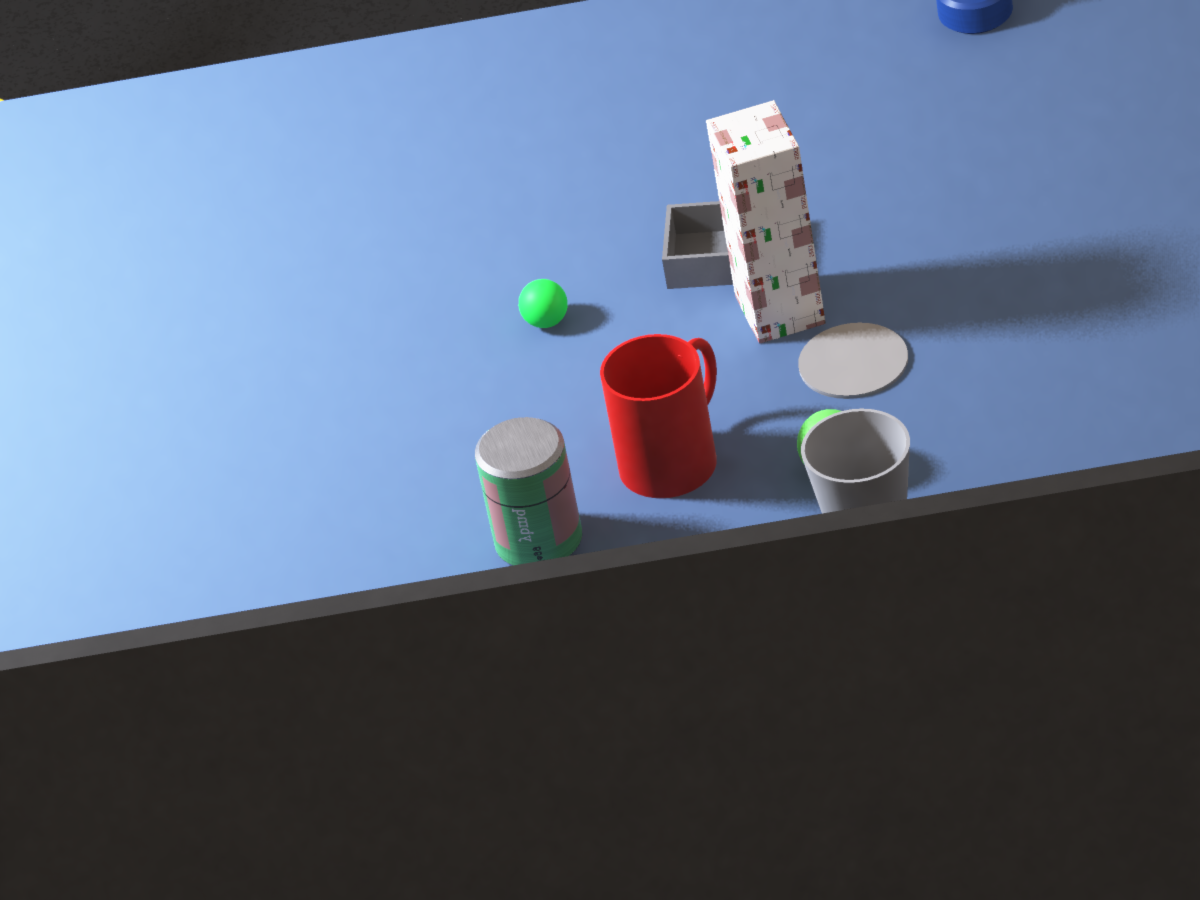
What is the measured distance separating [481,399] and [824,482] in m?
0.402

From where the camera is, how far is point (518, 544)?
3925 mm

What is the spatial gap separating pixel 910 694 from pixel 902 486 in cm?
34.2

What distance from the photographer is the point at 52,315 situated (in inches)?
168.84

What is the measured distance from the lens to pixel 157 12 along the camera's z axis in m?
6.087

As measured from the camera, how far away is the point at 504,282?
166.53 inches

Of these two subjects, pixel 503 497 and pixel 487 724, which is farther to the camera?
pixel 503 497

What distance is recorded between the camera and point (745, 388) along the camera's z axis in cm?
407.7

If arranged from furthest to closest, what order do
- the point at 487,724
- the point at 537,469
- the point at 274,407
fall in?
the point at 274,407, the point at 537,469, the point at 487,724

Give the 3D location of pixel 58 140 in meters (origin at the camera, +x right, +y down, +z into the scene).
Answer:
(-0.509, -0.291, 4.483)

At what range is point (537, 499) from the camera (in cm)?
389.1

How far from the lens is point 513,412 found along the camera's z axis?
4097 mm

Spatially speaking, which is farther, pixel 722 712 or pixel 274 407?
pixel 274 407

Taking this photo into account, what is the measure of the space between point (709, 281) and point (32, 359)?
60.9 cm

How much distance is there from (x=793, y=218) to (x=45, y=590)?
2.315ft

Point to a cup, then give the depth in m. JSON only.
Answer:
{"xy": [857, 459], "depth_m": 3.915}

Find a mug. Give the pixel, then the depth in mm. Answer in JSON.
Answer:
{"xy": [661, 413], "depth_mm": 3926}

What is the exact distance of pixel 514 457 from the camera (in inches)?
153.01

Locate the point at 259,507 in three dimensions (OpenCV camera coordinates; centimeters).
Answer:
(-29.0, 4.9, 405.4)
